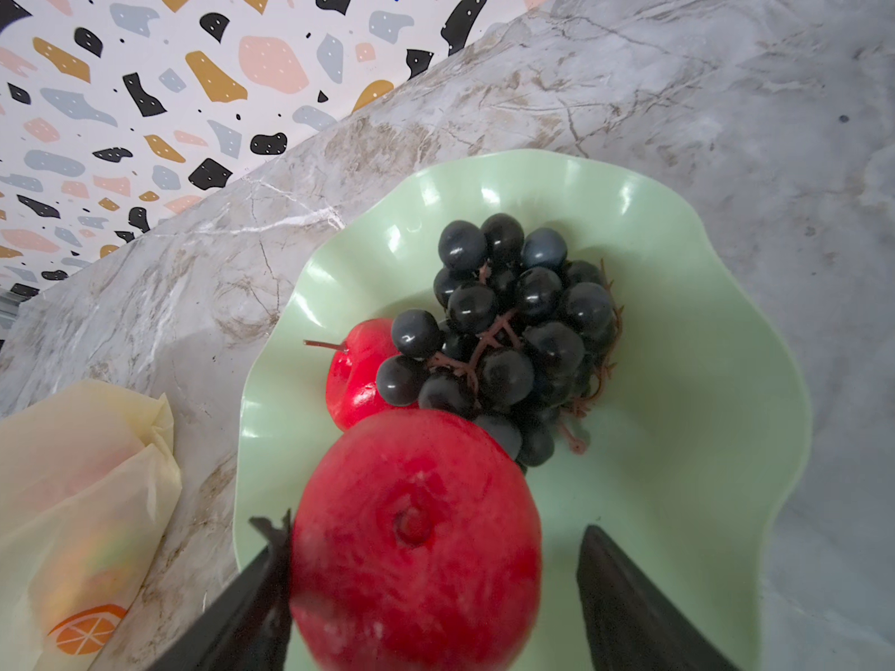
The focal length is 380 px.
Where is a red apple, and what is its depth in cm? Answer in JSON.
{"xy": [406, 465], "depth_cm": 7.9}
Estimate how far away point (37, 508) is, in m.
0.232
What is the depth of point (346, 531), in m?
0.074
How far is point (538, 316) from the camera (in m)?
0.139
